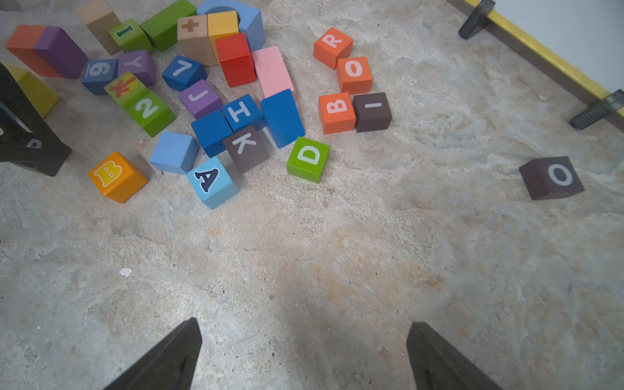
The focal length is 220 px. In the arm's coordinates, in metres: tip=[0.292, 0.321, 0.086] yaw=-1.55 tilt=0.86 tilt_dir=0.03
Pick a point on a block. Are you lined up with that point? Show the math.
Block: pixel (211, 182)
Spot straight below the gripper: (304, 321)
Error right in the picture ~ -0.077 m
Error up in the picture ~ 0.096 m
Picture right, in the arm's axes = (cos(yaw), sin(yaw)) = (cos(-1.55), sin(-1.55)) = (0.021, -1.000)
Picture up, in the arm's axes = (-sin(yaw), cos(yaw)) = (1.000, 0.021)
Move = error right * picture right + error up * picture up = -0.077 * (0.021, -1.000) + 0.096 * (1.000, 0.021) = (0.094, 0.079) m
Goal = tip + move = (0.292, 0.321) + (0.094, 0.079) = (0.386, 0.400) m
Length of the move = sqrt(0.094**2 + 0.079**2) = 0.123 m
Lined up (within 0.02 m)? 0.123 >= 0.02, so no
